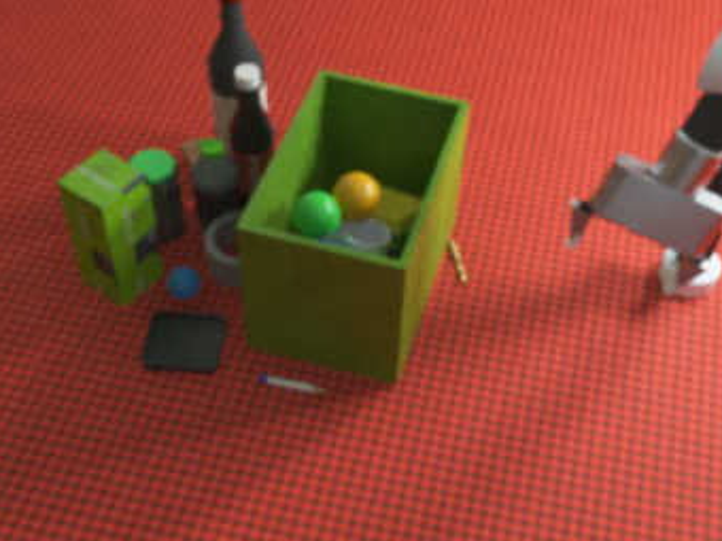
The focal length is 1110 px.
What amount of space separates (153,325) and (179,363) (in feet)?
0.238

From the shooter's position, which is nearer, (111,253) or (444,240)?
(111,253)

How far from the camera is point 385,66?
1807 mm

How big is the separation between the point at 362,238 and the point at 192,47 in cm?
59.2

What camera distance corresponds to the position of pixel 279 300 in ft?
4.364

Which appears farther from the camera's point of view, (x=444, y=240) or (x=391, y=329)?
(x=444, y=240)

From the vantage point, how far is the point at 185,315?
144.1cm

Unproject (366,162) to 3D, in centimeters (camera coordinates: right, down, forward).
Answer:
(0.7, -14.9, 153.0)

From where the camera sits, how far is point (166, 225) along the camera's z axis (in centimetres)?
150.7

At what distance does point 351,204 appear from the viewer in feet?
4.390

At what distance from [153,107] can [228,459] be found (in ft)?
2.144

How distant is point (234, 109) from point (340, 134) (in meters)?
0.150

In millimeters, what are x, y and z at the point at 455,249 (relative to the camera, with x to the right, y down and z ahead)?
(130, -29, 1533)

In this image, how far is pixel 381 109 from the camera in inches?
57.22

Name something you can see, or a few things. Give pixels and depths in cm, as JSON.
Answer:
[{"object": "can", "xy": [162, 192], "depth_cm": 146.0}, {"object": "ball", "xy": [317, 215], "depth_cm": 130.7}, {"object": "bottle", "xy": [249, 134], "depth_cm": 146.8}]

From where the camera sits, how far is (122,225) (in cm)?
136.9

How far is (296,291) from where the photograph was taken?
1308 millimetres
